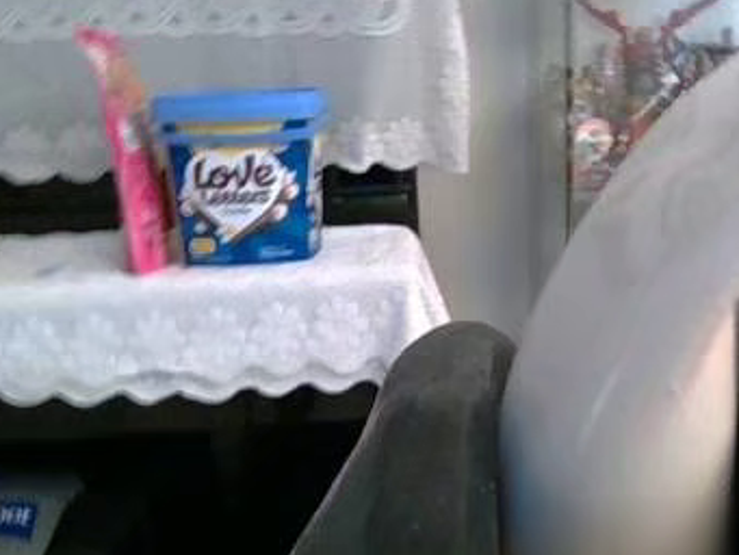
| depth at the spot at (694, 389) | 0.06 m |
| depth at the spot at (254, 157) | 0.83 m |
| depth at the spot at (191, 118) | 0.82 m |
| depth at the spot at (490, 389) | 0.07 m |
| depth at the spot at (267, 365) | 0.79 m |
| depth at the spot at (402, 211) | 1.01 m |
